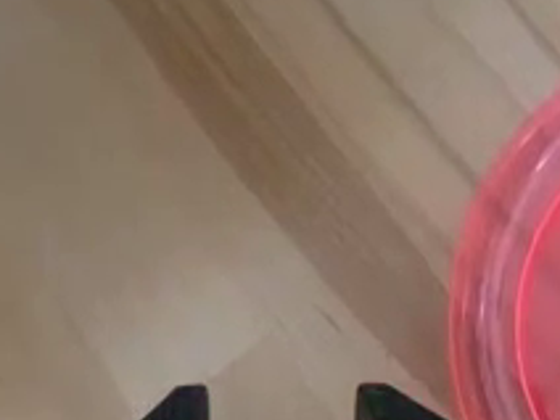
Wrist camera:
Operator: Give me the depth of the point at column 236, row 384.
Robot: 24 cm
Operator: need distance the point at column 117, row 167 to the point at column 416, row 122
Robot: 9 cm
Operator: Would you say the point at column 479, row 357 lies more than 33 cm from where the camera is? Answer yes or no.
Robot: no
Operator: Where along the depth axis is the point at column 117, row 167, counting from the camera?
Robot: 26 cm
Operator: Depth of the point at column 416, row 122 from the viewer?
Robot: 25 cm
